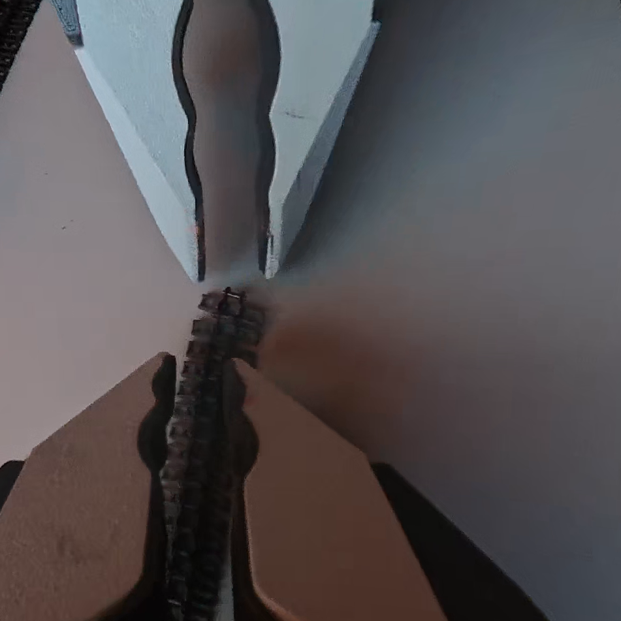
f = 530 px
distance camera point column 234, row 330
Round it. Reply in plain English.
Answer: About 16 centimeters from the camera.
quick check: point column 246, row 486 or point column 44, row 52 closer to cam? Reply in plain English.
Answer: Point column 246, row 486 is in front.
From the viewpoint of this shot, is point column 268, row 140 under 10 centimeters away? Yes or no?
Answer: No.
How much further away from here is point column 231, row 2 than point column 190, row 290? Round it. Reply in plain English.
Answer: Depth difference is 5 centimeters.
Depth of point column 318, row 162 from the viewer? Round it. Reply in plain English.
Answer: It's about 15 centimeters away.
